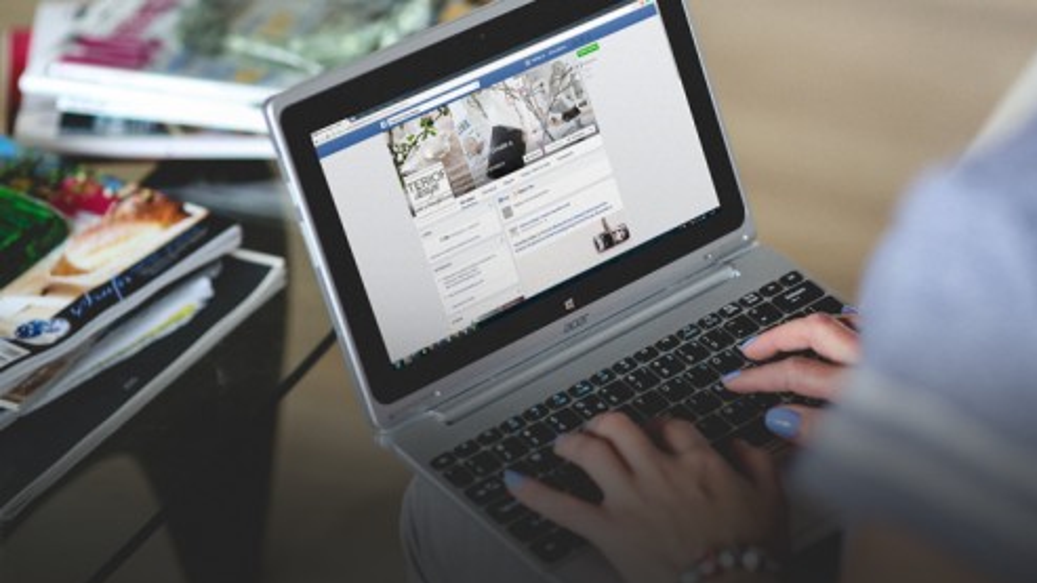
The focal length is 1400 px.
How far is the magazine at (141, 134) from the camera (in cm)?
141.4
